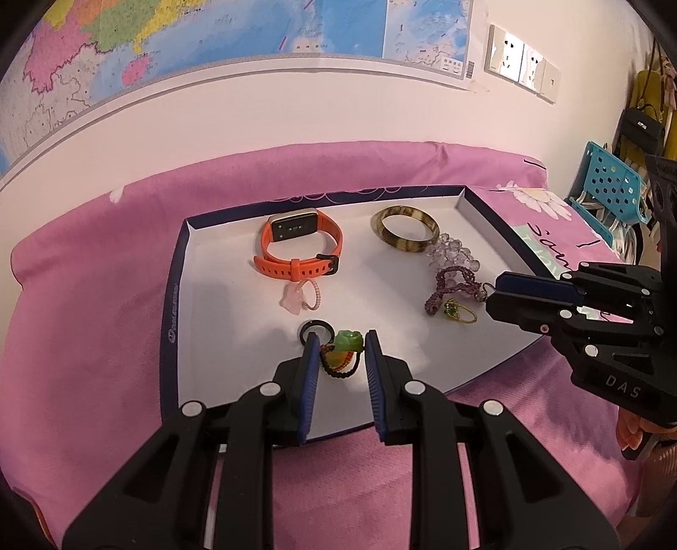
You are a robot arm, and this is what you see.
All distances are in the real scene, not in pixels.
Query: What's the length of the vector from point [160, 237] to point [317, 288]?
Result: My estimate is 185 millimeters.
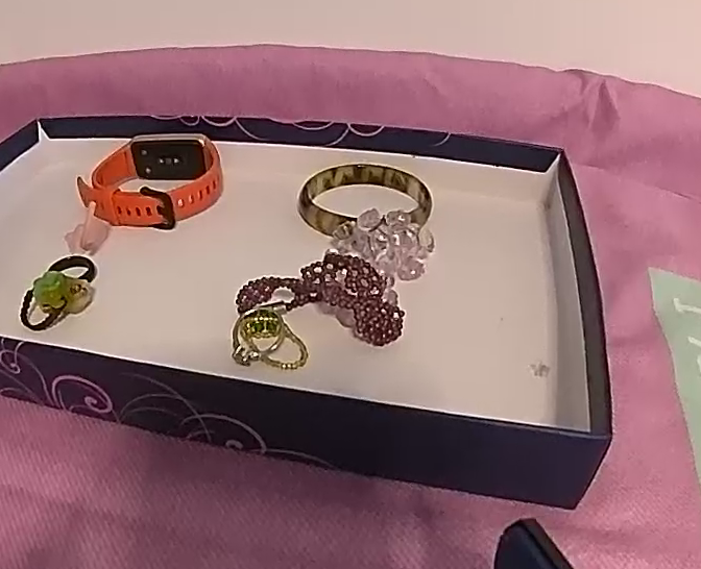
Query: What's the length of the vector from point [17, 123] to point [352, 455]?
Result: My estimate is 394 millimeters.
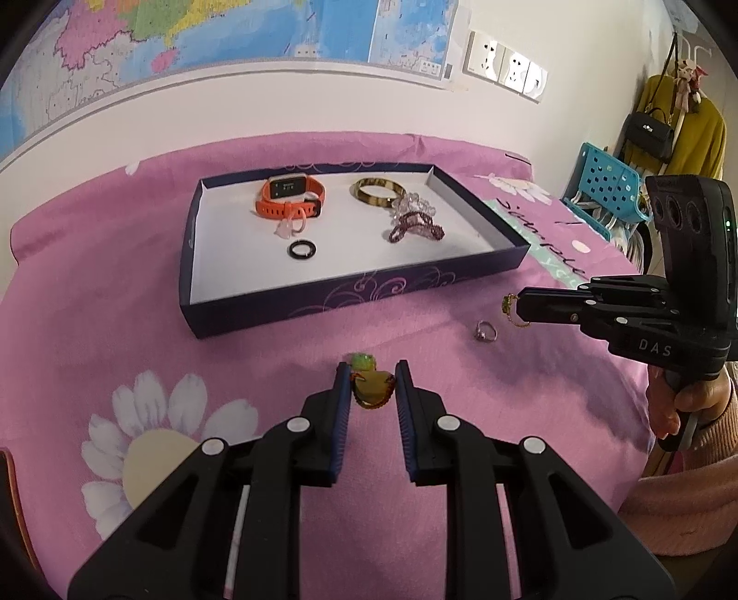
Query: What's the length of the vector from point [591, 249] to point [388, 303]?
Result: My estimate is 383 millimeters.
